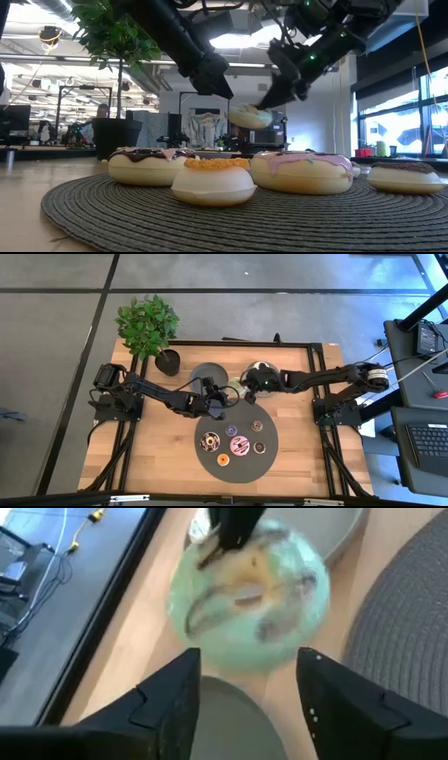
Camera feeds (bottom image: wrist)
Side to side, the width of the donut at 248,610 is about 3.0 inches.
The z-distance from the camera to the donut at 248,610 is 5.9 inches.
